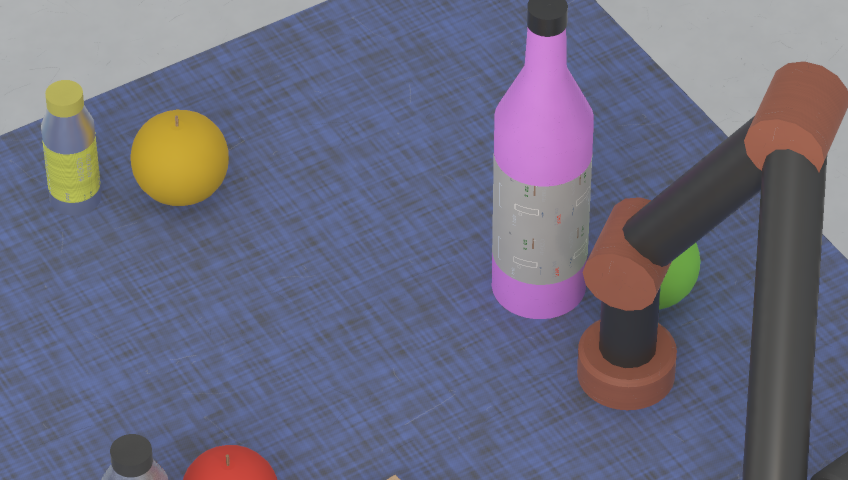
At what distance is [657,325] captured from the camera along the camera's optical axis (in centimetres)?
260.0

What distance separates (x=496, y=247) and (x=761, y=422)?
0.38 m

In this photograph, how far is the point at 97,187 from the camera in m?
2.77

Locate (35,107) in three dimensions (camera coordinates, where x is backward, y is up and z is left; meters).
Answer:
(-3.927, 0.154, 0.450)

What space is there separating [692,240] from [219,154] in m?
0.45

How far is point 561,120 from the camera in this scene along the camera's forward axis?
2.55 meters

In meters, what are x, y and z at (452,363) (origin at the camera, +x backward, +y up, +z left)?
(-2.662, -0.097, -0.022)

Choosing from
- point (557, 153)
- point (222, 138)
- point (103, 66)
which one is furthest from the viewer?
point (103, 66)

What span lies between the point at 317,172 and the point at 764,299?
1.832 ft

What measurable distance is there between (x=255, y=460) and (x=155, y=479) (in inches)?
3.73

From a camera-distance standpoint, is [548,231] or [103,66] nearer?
[548,231]

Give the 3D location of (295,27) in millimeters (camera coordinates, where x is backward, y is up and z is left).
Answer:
(-2932, 184, 111)

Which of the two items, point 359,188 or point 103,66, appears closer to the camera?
point 359,188

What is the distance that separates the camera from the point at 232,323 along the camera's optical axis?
2692 mm

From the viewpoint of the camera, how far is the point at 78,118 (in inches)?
106.72

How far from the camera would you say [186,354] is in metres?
2.67

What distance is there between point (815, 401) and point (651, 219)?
23.9 cm

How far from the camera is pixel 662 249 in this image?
8.213 feet

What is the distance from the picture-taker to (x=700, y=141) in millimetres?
2833

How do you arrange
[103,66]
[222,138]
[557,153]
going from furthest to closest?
[103,66] > [222,138] > [557,153]

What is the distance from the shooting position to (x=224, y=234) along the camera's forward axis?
9.055ft

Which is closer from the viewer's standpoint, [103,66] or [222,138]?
[222,138]

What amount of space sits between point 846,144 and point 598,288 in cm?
138.9
